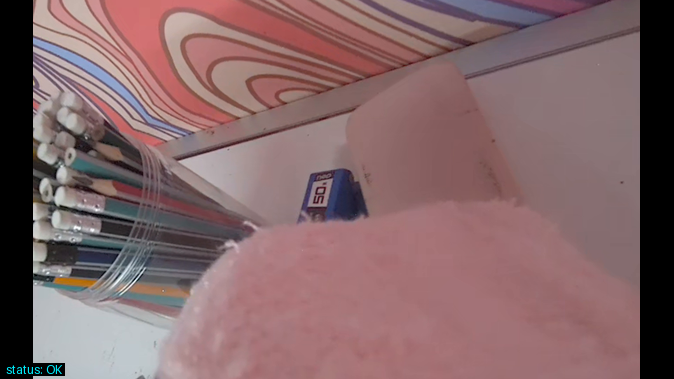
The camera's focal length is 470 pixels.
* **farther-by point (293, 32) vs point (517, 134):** 5.0 cm.
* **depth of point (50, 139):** 17.9 cm.
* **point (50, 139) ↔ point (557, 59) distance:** 27.0 cm.
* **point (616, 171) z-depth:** 27.2 cm.
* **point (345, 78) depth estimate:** 38.8 cm.
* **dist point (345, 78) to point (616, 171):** 18.5 cm.
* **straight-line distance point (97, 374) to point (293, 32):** 32.2 cm.
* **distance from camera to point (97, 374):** 38.4 cm.
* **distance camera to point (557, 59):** 30.9 cm.
